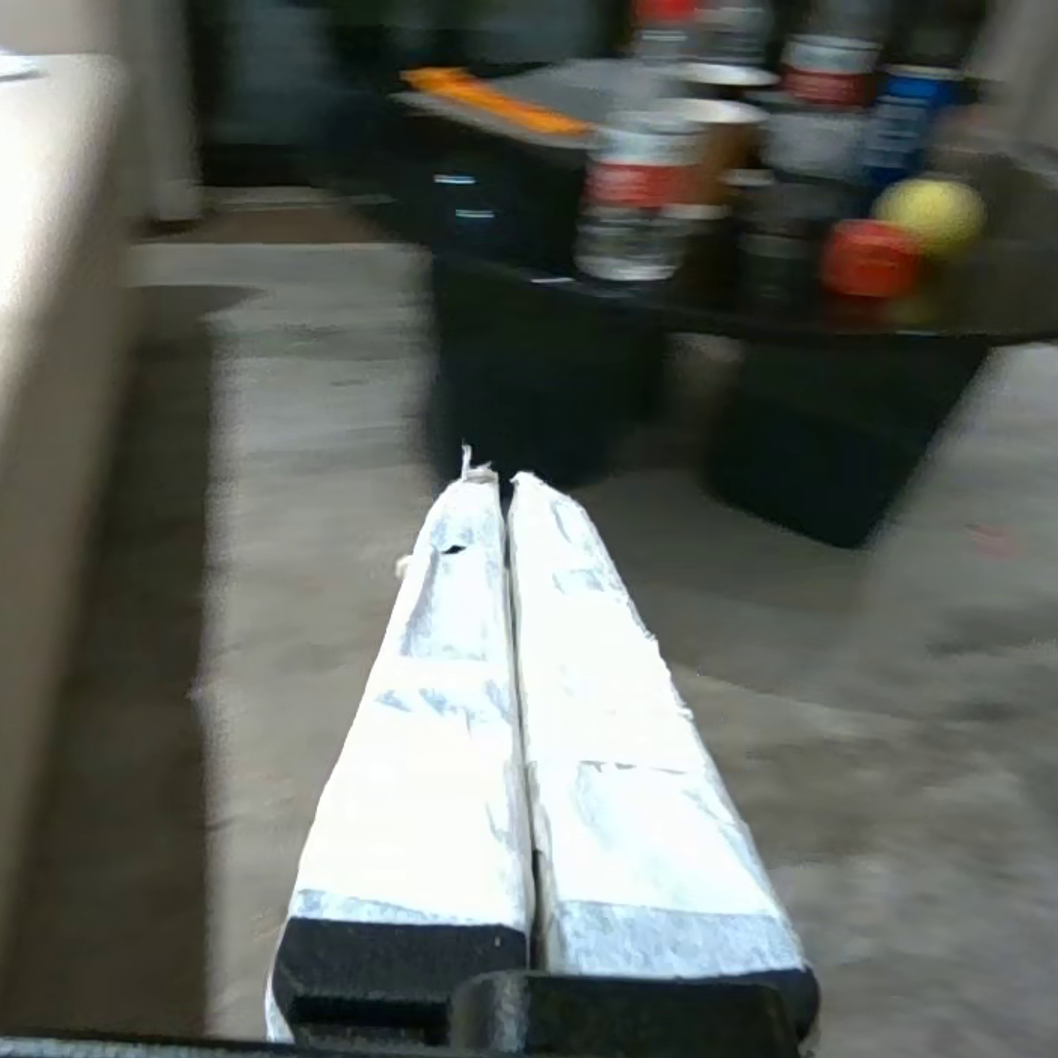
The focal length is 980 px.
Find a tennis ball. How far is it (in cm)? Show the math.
Location: (933, 206)
Edges: (897, 184), (973, 239)
Size in pixels = √((973 − 897)² + (239 − 184)²) = 94 px
Real size ≈ 8.3 cm
Distance = focal length × real size / size in pixels = 980 × 8.3 / 94 = 86.5 cm
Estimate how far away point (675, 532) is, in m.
1.269
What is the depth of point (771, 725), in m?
1.014
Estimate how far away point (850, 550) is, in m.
1.258
